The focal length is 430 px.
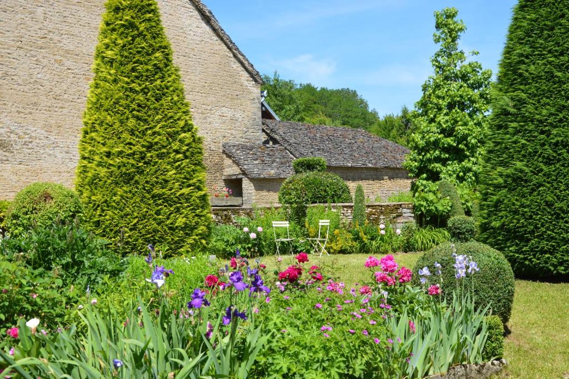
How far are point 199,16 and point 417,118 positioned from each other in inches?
480

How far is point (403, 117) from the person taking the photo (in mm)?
45656

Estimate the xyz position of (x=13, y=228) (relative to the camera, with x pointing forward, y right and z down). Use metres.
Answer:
(9.14, -5.77, 0.83)

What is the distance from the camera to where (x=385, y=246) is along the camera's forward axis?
40.6ft

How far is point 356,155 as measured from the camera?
23.5 m

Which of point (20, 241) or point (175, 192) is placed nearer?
point (20, 241)

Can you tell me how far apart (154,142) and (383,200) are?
18.1 metres

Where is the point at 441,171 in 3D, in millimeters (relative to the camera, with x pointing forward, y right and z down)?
(21734, 7946, -928)

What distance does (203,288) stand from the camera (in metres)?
4.51

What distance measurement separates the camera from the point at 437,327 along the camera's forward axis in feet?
12.6

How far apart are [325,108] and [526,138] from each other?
5836 cm

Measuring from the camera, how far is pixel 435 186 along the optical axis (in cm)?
1659

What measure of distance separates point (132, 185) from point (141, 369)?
5.50 meters

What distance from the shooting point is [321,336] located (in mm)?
3115

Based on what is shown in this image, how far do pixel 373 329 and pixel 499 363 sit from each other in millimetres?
2053

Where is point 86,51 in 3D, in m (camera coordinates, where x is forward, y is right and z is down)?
(15.85, -7.29, -5.09)

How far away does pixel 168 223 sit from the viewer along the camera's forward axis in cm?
777

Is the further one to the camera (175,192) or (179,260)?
(175,192)

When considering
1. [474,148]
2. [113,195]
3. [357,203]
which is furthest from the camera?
[474,148]

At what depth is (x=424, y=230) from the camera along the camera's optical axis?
1338cm

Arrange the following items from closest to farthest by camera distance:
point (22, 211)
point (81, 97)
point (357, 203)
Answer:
point (22, 211) < point (357, 203) < point (81, 97)

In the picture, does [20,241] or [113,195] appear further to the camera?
[113,195]

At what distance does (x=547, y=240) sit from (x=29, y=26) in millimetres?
16614
